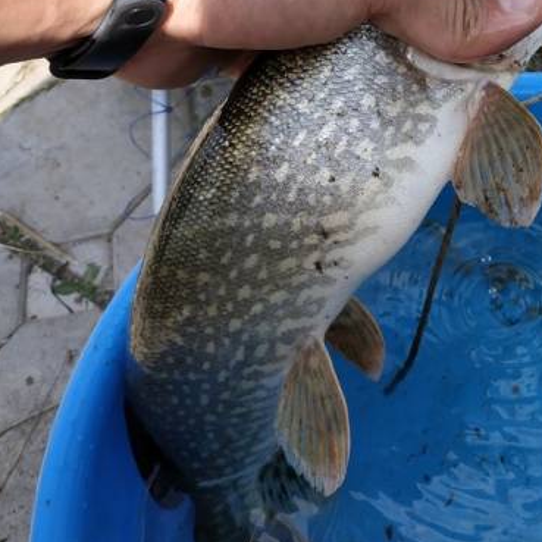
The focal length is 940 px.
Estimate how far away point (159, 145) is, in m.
0.543
